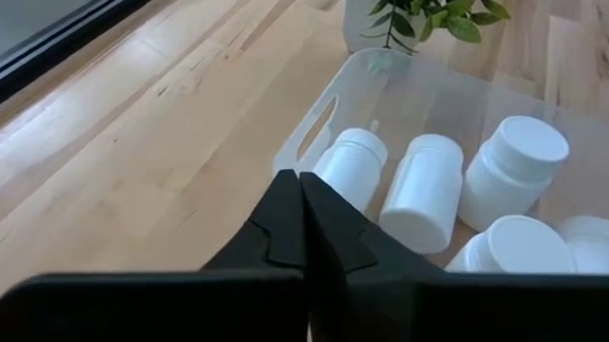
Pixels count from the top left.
How far forward, along the gripper's axis, is the white pill bottles at column 422, row 193 from the tips of the jaws?
107 millimeters.
For alignment with the white pill bottles at column 422, row 193, what lateral step should the arm take?
Approximately 80 millimeters to the right.
